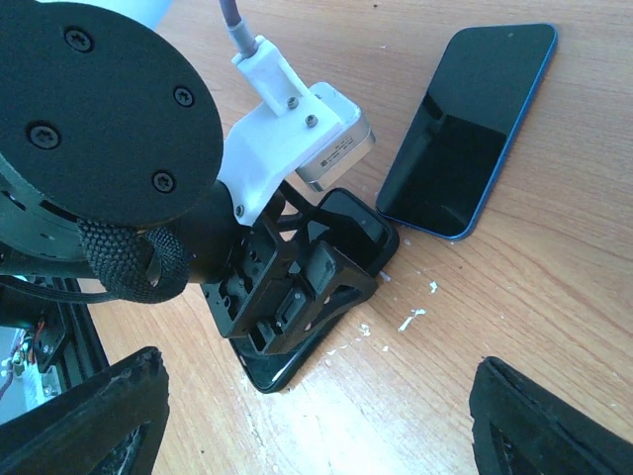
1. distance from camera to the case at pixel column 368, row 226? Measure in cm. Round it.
Its depth is about 27 cm.
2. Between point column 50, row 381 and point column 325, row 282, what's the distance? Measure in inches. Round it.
Best guess: 18 in.
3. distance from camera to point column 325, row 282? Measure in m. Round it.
About 0.19 m from the camera.
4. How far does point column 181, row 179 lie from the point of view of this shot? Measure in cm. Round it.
About 10 cm from the camera.
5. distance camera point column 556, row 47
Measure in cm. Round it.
About 24 cm from the camera.
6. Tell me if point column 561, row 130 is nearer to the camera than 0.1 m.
No
